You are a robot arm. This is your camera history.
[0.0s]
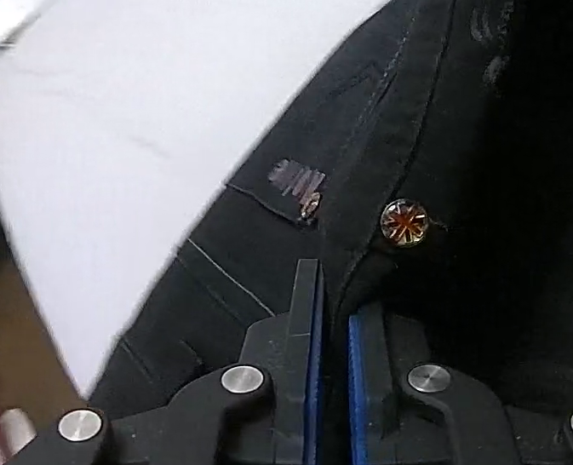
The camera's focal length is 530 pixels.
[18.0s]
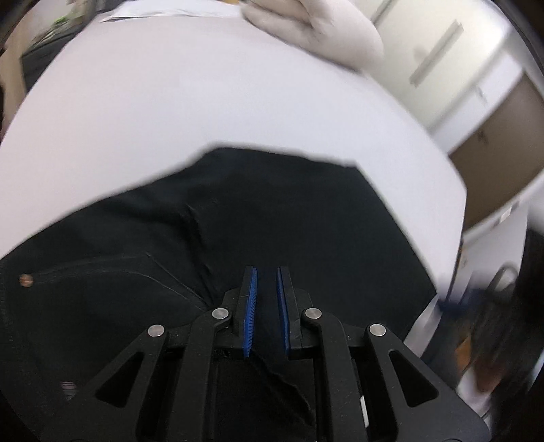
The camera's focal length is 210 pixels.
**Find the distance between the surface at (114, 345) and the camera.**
roughly 4.1 in

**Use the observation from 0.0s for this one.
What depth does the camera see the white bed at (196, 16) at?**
roughly 21.3 in

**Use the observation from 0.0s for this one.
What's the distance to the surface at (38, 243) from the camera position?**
roughly 18.3 in

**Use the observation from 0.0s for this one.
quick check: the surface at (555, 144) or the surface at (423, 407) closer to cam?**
the surface at (423, 407)

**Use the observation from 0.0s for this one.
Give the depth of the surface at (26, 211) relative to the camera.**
roughly 20.4 in

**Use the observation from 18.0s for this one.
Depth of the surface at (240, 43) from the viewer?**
roughly 18.5 in

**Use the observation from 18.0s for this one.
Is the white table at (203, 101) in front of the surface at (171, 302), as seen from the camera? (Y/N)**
N

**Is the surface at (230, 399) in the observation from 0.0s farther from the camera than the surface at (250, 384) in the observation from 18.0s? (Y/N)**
N

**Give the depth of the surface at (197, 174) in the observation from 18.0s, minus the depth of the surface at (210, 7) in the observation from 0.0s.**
-13.0 in

